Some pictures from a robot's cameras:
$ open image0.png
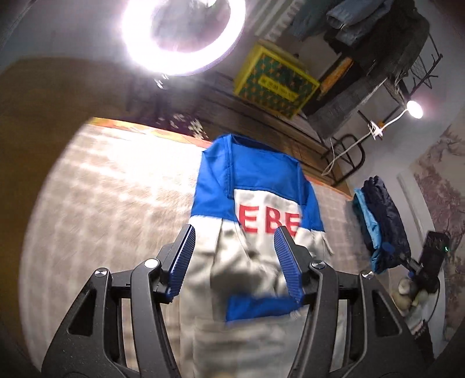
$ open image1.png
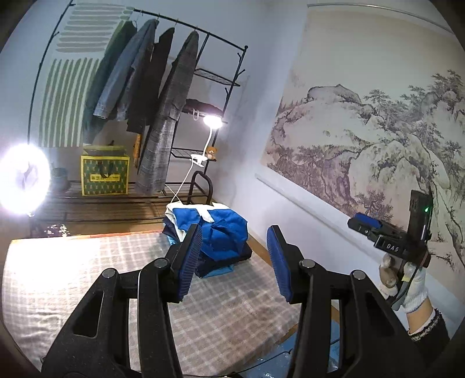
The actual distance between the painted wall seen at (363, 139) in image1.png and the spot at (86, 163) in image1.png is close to 171.9cm.
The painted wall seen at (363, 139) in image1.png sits 88.2cm from the camera.
